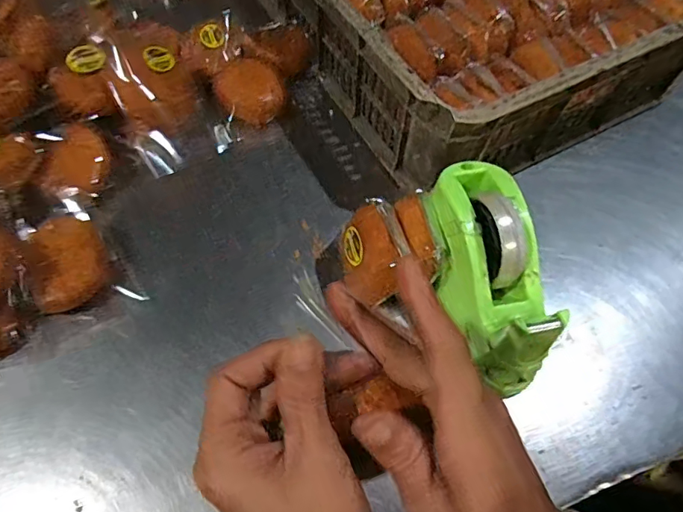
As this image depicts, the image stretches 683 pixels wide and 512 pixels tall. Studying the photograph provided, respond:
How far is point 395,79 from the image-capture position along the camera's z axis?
490 millimetres

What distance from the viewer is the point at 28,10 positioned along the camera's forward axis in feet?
1.782

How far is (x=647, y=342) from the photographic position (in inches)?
20.03

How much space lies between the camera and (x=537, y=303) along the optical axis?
0.446 meters

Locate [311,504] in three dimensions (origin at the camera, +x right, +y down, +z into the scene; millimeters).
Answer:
(-13, 105, 208)

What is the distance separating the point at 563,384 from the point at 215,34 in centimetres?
57.7

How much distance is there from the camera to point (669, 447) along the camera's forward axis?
0.467 m

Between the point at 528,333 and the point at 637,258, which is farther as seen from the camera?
the point at 637,258

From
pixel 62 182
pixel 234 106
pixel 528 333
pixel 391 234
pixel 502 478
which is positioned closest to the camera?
pixel 502 478

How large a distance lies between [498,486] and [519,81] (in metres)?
0.462

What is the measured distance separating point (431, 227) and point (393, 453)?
0.278 m

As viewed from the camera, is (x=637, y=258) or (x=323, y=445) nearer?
(x=323, y=445)

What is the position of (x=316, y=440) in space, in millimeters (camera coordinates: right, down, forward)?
(-11, 80, 213)

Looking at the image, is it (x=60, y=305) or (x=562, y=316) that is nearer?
(x=562, y=316)

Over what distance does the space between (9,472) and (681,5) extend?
0.865 m

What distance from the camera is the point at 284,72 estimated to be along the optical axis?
24.13 inches

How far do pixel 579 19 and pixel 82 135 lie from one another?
59.1 cm

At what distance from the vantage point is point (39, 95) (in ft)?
1.674

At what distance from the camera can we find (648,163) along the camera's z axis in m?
0.645

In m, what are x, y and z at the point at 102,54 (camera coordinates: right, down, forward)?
(-0.277, -0.233, 0.549)

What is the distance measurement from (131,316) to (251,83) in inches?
12.61

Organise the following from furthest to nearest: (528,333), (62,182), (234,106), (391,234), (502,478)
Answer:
(234,106) → (62,182) → (391,234) → (528,333) → (502,478)

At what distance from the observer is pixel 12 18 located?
0.541 meters
